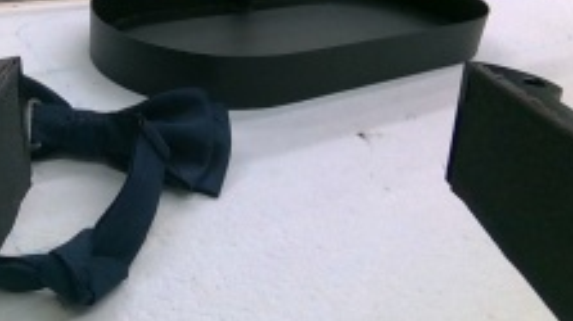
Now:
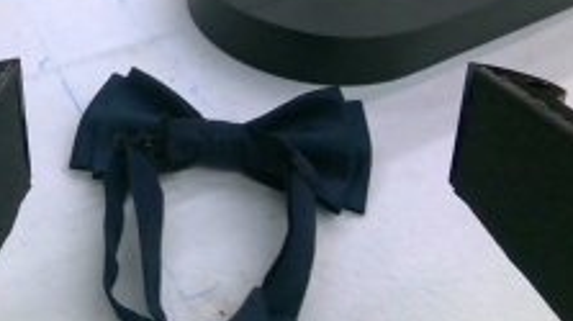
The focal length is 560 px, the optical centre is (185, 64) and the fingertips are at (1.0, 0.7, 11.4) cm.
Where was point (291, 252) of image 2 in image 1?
[125, 201]
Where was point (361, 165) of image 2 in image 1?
[218, 154]
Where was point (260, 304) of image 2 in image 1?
[88, 242]
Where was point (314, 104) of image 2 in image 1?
[181, 100]
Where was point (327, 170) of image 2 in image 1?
[184, 155]
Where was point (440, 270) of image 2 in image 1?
[284, 241]
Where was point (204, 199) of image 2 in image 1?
[63, 181]
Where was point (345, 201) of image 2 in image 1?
[200, 184]
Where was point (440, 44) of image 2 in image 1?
[317, 82]
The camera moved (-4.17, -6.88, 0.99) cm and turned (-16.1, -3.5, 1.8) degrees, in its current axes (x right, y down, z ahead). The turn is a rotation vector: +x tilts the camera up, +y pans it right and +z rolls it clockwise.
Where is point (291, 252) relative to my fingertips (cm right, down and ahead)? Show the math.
Same point in image 1: (125, 201)
Lens distortion: small
Corrected for the turn = (125, 201) rotated by (16.1, 3.5, -1.8) degrees = (163, 42)
Shift in y = 42 - 252 = -210 px
Pixels from centre = 42 - 64 = -22 px
Depth = (focal length * move down - pixels from centre * move ahead) / shift = (560 * (-6.88) - (-22) * 0.99) / (-210) = (-3852.8 - (-21.78)) / (-210) = -3831.02 / (-210) = 18.2 cm
Right of the camera = (x - centre x) * depth / focal length = (291 - 185) * 18.2 / 560 = 3.4 cm
Down from the camera = (y - centre y) * depth / focal length = (252 - 64) * 18.2 / 560 = 6.1 cm
From the fingertips = (right, down, depth) - fingertips = (3.4, 6.1, 18.2) - (1.0, 0.7, 11.4) = (2.4, 5.4, 6.8) cm
Is that point where the fingertips would close? no
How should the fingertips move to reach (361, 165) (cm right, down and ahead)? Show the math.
Same point in image 1: (218, 154)
Lens distortion: small
Corrected for the turn = (218, 154) rotated by (16.1, 3.5, -1.8) degrees = (253, -6)
Shift in y = -6 - 165 = -171 px
Pixels from centre = -6 - 64 = -70 px
Depth = (focal length * move down - pixels from centre * move ahead) / shift = (560 * (-6.88) - (-70) * 0.99) / (-171) = (-3852.8 - (-69.3)) / (-171) = -3783.5 / (-171) = 22.1 cm
Right of the camera = (x - centre x) * depth / focal length = (361 - 185) * 22.1 / 560 = 6.9 cm
Down from the camera = (y - centre y) * depth / focal length = (165 - 64) * 22.1 / 560 = 4.0 cm
From the fingertips = (right, down, depth) - fingertips = (6.9, 4.0, 22.1) - (1.0, 0.7, 11.4) = (5.9, 3.3, 10.7) cm
Is that point where the fingertips would close? no
